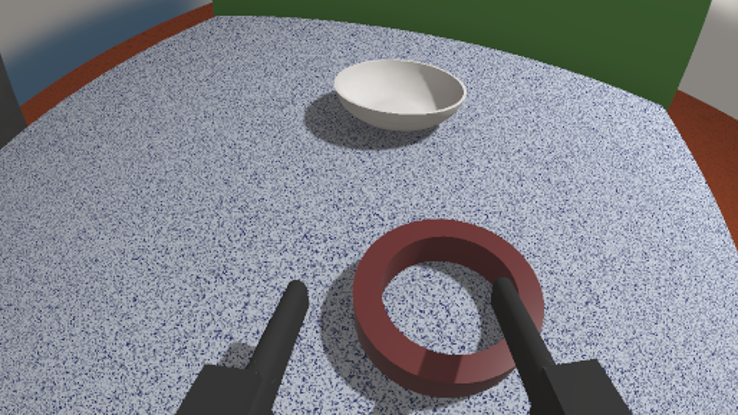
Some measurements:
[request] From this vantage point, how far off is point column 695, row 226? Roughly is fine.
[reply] around 26 cm
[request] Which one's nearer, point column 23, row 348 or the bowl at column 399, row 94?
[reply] point column 23, row 348
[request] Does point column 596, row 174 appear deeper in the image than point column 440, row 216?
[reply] yes
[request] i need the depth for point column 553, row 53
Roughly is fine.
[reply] around 51 cm
